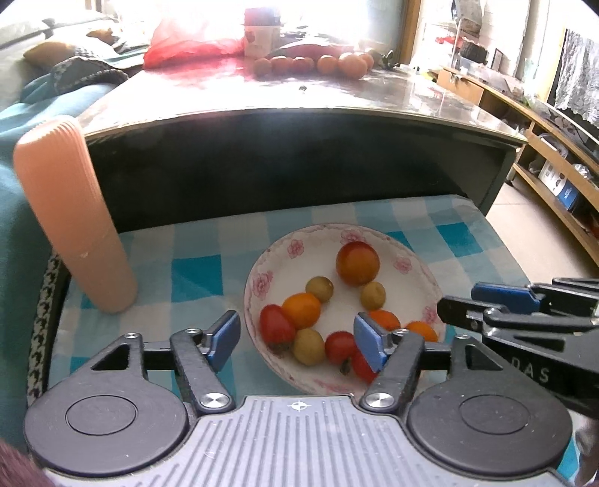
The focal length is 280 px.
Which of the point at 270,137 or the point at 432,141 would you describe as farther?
the point at 432,141

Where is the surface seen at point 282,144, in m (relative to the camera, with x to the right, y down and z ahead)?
(-0.017, -0.110, 0.268)

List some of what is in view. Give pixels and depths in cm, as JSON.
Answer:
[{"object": "checked cloth", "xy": [195, 268], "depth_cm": 28.3}]

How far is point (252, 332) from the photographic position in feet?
0.685

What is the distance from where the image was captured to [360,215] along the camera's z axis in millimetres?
346

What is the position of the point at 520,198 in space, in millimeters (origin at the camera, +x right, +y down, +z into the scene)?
(1047, -262, 1001)

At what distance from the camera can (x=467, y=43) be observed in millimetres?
1155

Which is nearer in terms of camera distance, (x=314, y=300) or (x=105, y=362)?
(x=105, y=362)

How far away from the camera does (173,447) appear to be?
4.0 cm

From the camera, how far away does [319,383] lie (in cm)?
19.7

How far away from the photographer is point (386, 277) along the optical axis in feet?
0.912

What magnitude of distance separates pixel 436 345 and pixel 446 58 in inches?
82.56

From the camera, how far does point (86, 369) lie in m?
0.059

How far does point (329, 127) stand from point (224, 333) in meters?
0.227

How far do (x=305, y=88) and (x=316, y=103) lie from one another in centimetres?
4.6

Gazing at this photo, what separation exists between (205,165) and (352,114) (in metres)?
0.156

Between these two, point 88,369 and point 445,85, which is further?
point 445,85

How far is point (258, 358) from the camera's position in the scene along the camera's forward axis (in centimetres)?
22.7
